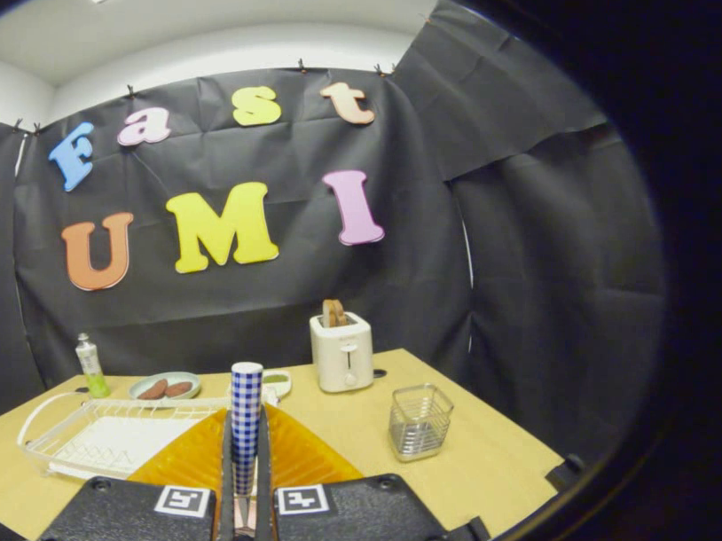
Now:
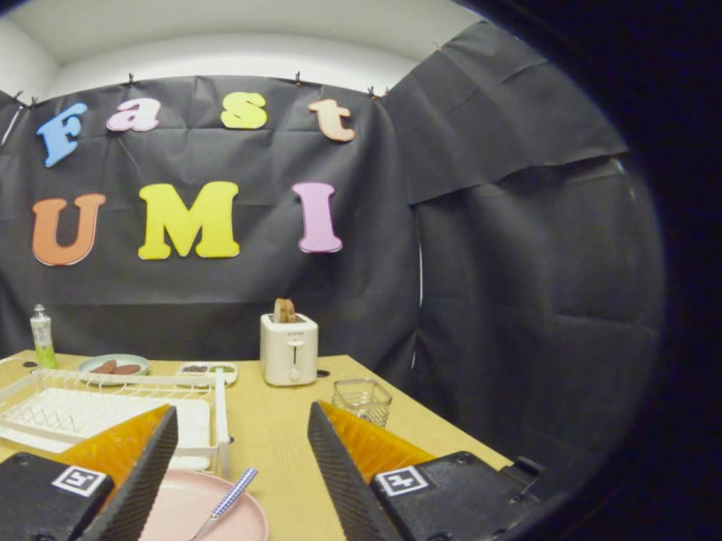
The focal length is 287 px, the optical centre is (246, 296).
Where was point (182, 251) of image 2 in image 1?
[220, 260]
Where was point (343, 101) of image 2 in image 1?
[354, 83]
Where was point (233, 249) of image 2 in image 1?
[272, 251]
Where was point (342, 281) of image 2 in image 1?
[390, 270]
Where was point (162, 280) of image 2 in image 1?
[204, 292]
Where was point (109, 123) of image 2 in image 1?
[120, 139]
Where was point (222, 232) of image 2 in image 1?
[257, 235]
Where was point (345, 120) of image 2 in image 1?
[361, 101]
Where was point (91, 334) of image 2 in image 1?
[141, 354]
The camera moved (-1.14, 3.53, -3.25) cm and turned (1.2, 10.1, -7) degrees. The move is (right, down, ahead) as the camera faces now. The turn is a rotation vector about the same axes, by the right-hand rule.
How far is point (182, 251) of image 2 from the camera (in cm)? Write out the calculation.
In image 1: (220, 260)
Lens distortion: too large to triangulate
Depth by eye ≈ 90.6 cm
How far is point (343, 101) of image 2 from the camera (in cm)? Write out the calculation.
In image 1: (354, 83)
Lens distortion: too large to triangulate
Depth by eye ≈ 95.8 cm
